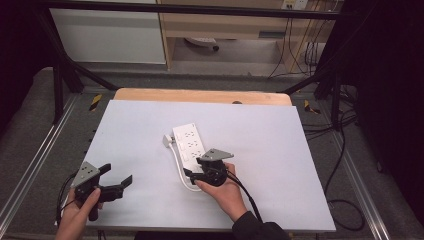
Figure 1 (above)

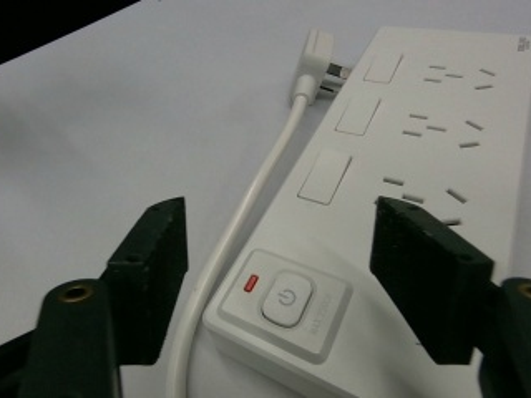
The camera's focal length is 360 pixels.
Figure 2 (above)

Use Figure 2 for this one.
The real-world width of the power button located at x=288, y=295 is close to 1.3 cm.
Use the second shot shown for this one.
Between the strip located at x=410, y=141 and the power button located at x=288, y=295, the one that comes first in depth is the power button.
